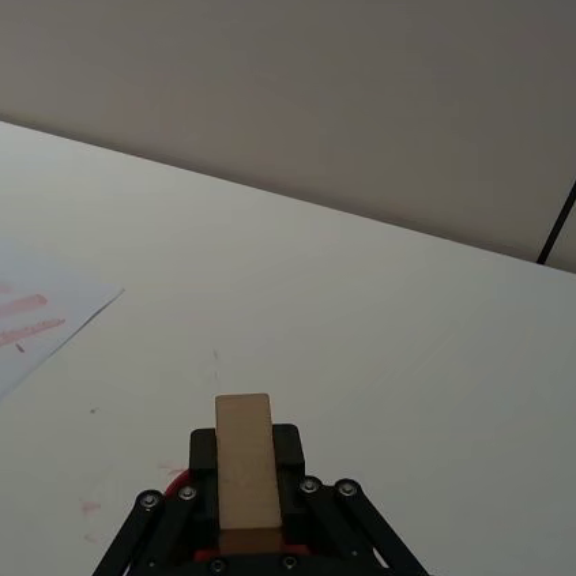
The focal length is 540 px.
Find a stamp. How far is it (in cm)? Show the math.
Pixel: (248, 471)
Opposite edges: (218, 475), (275, 471)
Apparent span = sqrt((275 - 218)^2 + (475 - 471)^2) = 57 px
Actual span ≈ 1.6 cm
Distance = focal length * actual span / apparent span = 540 * 1.6 / 57 = 15.2 cm
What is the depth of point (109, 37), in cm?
38.4
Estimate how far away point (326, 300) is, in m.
0.311
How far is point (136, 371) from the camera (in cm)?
26.1
